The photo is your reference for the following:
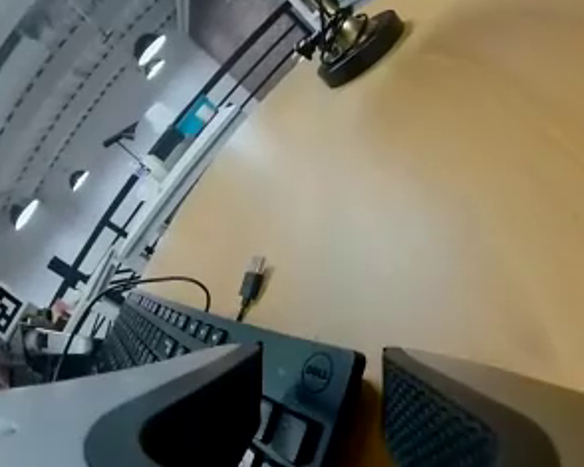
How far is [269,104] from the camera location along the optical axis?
67.1 centimetres

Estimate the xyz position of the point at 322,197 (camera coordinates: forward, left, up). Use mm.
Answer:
(235, -24, 28)

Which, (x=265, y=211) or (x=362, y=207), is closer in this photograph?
(x=362, y=207)

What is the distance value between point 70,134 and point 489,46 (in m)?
6.061

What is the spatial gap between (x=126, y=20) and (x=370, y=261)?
5.788 m

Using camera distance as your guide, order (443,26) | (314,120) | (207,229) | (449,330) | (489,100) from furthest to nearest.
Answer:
(207,229) > (314,120) > (443,26) > (489,100) > (449,330)

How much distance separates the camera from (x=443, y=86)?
184 millimetres

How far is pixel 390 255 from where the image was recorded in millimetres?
148

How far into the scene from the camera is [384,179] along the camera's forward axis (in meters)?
0.185

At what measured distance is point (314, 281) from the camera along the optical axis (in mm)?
187

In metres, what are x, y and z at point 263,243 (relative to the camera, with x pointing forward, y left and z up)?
(0.272, 0.026, -0.009)

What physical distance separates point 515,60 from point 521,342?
0.551ft

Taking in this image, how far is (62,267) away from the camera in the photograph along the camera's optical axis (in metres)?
3.853

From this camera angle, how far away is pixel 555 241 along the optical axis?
84 millimetres

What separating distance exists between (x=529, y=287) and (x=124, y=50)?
596.1 centimetres

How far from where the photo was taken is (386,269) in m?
0.146

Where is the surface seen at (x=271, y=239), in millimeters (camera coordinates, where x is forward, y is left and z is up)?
(266, 18, -5)

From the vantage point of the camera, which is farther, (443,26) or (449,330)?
(443,26)

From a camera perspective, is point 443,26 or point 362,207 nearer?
point 362,207

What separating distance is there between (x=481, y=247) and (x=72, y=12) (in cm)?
471.1

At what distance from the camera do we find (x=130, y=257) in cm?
123.6

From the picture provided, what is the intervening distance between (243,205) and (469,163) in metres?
0.288

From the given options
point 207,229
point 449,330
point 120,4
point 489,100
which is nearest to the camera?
point 449,330
